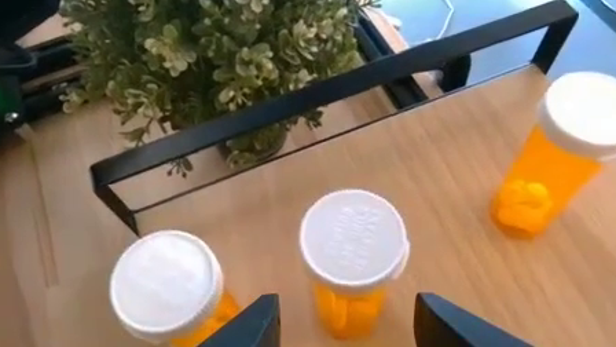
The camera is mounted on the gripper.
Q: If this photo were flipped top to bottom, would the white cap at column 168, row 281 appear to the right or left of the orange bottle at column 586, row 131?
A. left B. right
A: A.
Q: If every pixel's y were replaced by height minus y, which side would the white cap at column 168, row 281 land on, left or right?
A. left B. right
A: A.
